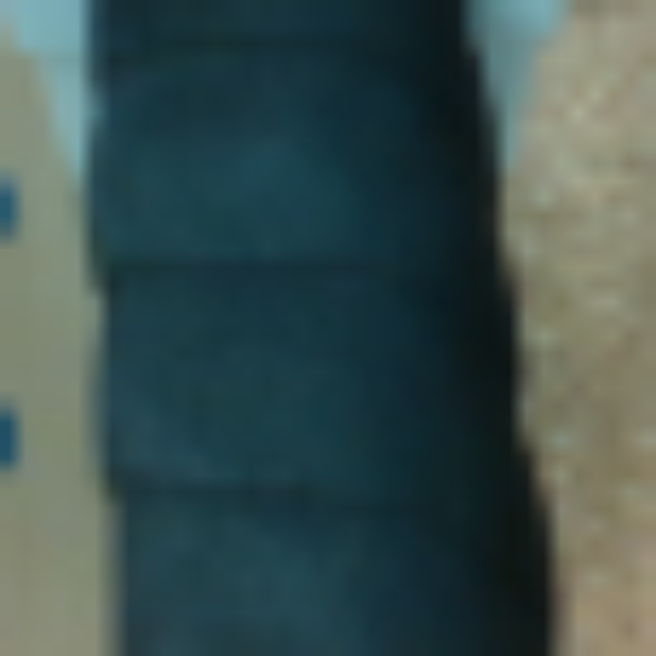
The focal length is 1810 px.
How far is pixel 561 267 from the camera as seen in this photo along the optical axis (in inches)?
11.10

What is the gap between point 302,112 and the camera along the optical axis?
0.129 m

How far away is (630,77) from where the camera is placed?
28.9cm

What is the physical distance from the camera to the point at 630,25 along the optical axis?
0.293 m
